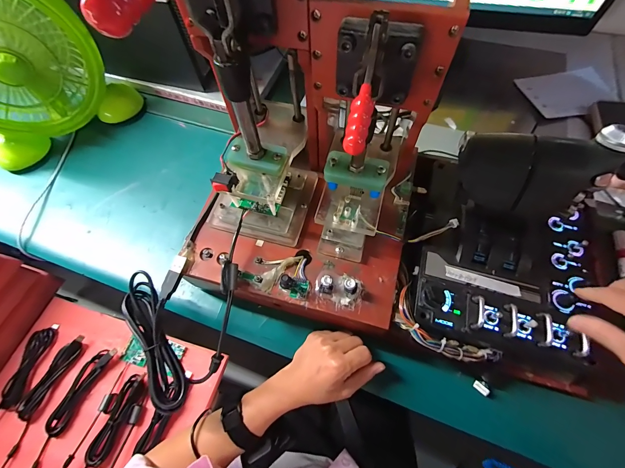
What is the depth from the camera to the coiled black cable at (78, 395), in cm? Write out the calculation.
Edges: (106, 350), (48, 437)
Real size across the line of sight ~ 20.3 cm
Apparent size = sqrt((106 - 48)**2 + (437 - 350)**2) = 105 px
Focal length ~ 290 px
Distance from the camera = focal length * real size / apparent size = 290 * 20.3 / 105 = 56.1 cm
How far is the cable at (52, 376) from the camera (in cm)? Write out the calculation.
Edges: (82, 336), (19, 418)
Real size across the line of sight ~ 20.7 cm
Apparent size = sqrt((82 - 19)**2 + (418 - 336)**2) = 103 px
Distance from the camera = focal length * real size / apparent size = 290 * 20.7 / 103 = 58.3 cm
